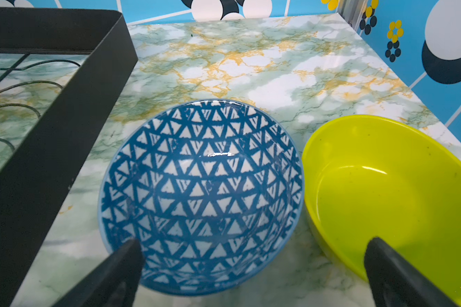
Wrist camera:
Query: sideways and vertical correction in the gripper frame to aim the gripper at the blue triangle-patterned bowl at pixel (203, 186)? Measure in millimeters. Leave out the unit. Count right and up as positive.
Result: [-36, -39]
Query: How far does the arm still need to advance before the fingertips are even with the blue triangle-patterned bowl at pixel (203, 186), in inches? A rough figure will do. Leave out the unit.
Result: 3
